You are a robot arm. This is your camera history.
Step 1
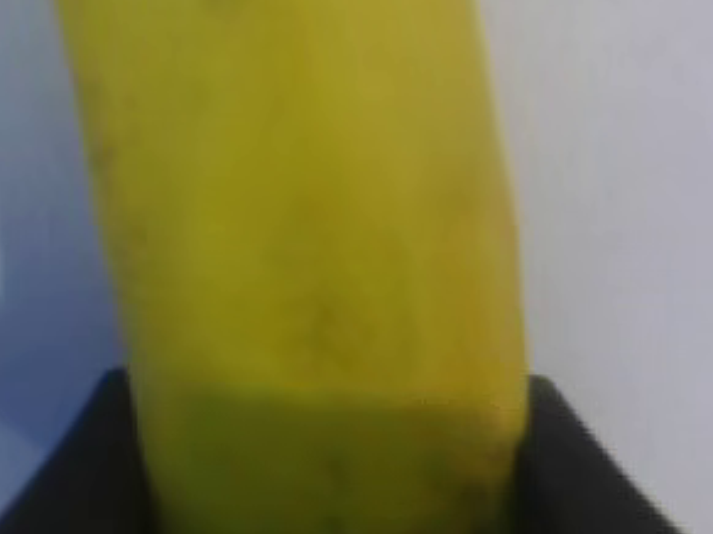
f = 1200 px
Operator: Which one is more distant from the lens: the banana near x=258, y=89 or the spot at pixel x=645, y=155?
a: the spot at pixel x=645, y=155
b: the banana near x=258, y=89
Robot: a
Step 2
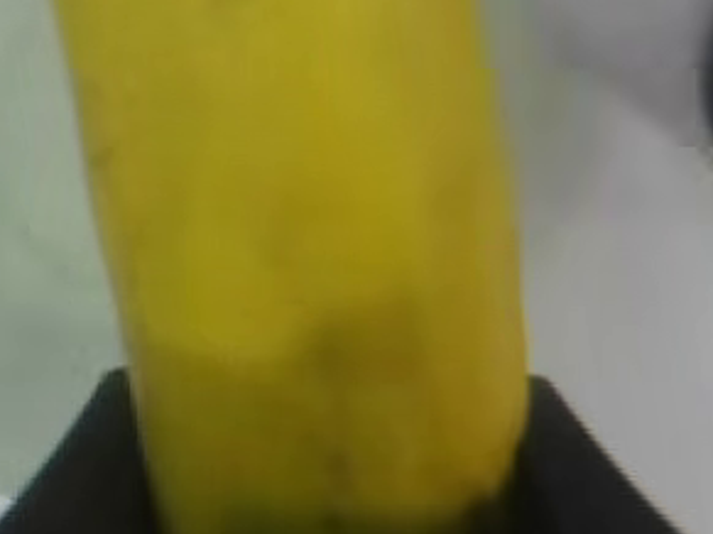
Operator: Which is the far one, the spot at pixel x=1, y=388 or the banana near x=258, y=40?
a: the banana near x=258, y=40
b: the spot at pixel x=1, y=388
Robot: b
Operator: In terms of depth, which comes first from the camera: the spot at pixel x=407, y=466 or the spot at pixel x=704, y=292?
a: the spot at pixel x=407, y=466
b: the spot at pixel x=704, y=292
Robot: a
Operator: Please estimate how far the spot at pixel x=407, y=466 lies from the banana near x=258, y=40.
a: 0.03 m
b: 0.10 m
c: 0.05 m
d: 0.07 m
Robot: a
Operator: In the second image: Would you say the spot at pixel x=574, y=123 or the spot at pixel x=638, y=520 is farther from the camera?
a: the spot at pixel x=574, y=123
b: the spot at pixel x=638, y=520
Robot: a
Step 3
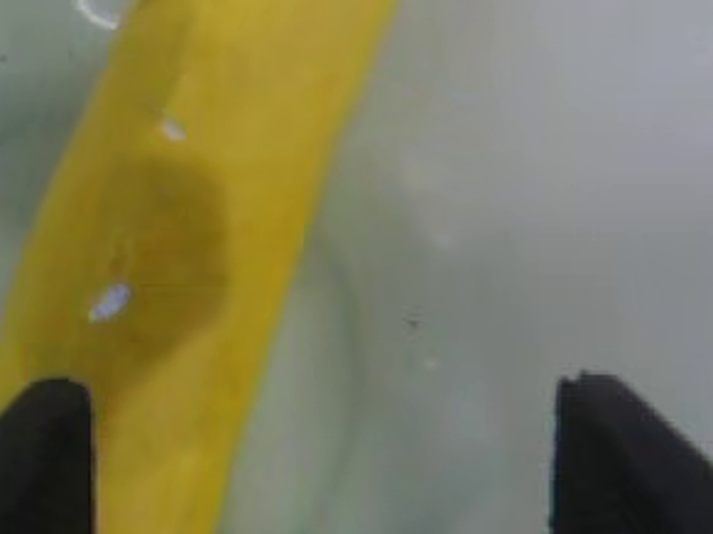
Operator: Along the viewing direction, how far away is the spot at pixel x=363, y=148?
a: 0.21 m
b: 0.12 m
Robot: a
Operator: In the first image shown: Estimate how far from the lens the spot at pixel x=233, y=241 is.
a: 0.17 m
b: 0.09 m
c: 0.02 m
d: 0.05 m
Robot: b
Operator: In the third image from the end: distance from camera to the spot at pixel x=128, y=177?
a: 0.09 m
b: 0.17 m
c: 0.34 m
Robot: a
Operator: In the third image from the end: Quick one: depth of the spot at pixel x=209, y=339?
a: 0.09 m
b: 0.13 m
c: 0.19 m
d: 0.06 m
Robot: a
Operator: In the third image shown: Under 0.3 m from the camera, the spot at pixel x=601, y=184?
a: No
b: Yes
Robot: b
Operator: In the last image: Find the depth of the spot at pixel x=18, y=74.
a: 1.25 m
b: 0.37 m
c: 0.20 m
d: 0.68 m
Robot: c
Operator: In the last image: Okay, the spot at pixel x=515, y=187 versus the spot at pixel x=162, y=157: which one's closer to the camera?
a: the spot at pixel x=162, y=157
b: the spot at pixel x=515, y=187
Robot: a
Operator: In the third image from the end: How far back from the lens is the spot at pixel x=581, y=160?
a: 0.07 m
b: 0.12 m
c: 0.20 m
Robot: b
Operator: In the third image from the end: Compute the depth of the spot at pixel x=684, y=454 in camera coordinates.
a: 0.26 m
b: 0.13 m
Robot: b
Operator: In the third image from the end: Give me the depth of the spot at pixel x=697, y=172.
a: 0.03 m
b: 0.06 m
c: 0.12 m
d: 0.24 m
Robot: c
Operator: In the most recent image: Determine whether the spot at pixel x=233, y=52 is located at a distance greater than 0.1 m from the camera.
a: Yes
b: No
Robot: a
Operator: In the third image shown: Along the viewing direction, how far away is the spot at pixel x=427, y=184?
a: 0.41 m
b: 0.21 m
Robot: b
